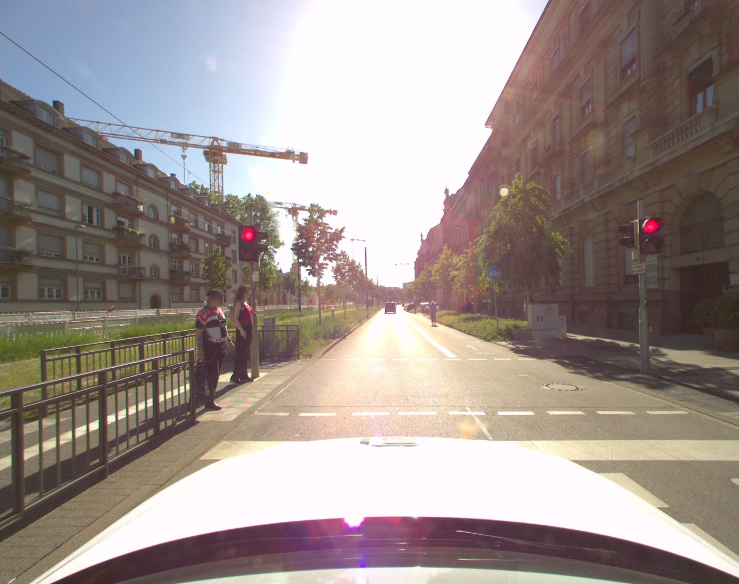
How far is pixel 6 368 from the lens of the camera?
10404 mm

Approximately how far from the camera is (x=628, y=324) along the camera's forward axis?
49.9 feet

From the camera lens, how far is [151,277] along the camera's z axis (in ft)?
126

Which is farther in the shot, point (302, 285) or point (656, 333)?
point (302, 285)

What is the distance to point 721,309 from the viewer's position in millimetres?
8841

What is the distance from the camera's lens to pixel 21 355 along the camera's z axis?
39.6 ft

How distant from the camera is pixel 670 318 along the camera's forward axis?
41.8 feet

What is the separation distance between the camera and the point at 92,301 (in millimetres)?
30515

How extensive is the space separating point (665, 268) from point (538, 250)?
4.52 m

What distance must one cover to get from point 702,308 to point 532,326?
5.49 meters

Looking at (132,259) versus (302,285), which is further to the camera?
(302,285)

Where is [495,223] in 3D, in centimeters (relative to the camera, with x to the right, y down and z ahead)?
(584, -307, 1595)

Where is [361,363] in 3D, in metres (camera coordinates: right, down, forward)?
(-0.18, 1.85, 9.06)

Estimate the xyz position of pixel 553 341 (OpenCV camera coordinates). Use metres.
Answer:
(6.92, 1.82, 12.75)

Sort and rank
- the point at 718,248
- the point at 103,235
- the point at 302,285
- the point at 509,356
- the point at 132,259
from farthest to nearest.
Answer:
the point at 302,285
the point at 132,259
the point at 103,235
the point at 718,248
the point at 509,356

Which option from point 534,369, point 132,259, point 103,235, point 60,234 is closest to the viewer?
point 534,369

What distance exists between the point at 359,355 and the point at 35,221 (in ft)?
95.0

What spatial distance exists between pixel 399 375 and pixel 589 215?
15886 millimetres

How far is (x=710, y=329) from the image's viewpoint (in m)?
9.33

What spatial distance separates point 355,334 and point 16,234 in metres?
24.9

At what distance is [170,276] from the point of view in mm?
41133

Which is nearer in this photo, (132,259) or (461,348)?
(461,348)

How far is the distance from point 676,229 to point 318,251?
47.0 feet
